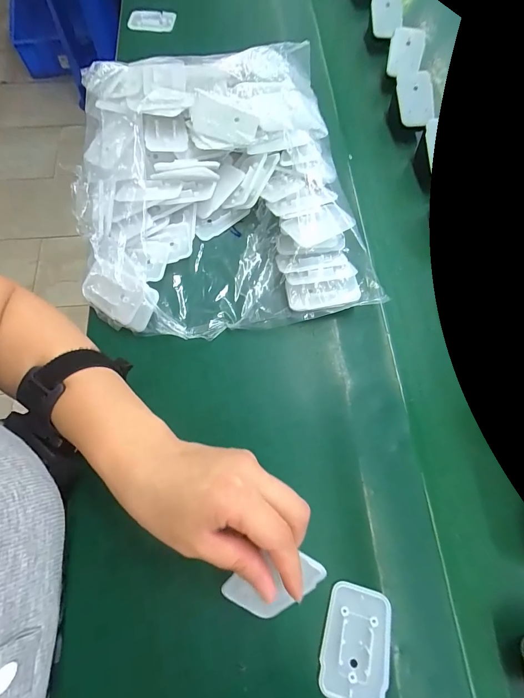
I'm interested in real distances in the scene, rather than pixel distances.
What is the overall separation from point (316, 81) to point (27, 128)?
137.9 centimetres

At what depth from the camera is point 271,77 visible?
1.122 feet

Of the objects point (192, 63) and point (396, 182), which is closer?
point (192, 63)

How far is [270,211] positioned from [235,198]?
0.162 ft

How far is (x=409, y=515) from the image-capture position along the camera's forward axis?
273 mm

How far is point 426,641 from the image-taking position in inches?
9.48

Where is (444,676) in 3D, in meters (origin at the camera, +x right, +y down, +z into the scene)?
(0.129, 0.232, 0.235)

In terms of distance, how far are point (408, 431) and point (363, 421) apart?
0.127 ft

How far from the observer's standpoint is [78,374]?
23.9cm

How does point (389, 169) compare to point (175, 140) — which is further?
point (389, 169)

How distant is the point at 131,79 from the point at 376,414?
417 millimetres

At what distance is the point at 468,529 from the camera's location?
0.902ft

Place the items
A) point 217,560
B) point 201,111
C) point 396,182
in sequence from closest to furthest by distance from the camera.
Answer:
point 217,560
point 201,111
point 396,182

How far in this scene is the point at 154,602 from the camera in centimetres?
25.5

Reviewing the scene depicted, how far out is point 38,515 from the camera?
17.6 cm

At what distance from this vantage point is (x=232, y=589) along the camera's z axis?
0.738 ft

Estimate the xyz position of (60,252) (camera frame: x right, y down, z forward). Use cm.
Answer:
(-71.9, -34.3, 118.1)

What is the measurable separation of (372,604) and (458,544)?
8.6cm

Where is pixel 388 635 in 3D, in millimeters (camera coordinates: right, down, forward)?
(91, 204, 237)

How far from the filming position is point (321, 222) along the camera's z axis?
1.057ft

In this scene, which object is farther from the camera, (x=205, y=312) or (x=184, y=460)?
(x=205, y=312)

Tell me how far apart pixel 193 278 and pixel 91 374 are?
5.92 inches

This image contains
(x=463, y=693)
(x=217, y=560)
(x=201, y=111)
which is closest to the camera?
(x=217, y=560)
